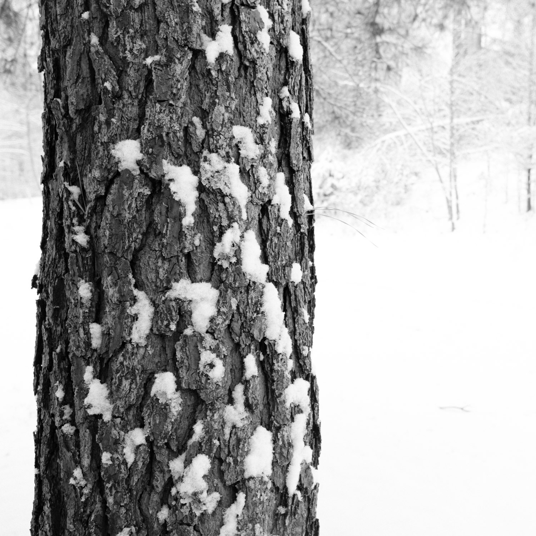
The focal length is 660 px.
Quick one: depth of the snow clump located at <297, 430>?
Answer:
82.8 cm
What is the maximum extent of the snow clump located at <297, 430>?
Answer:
14.5 cm
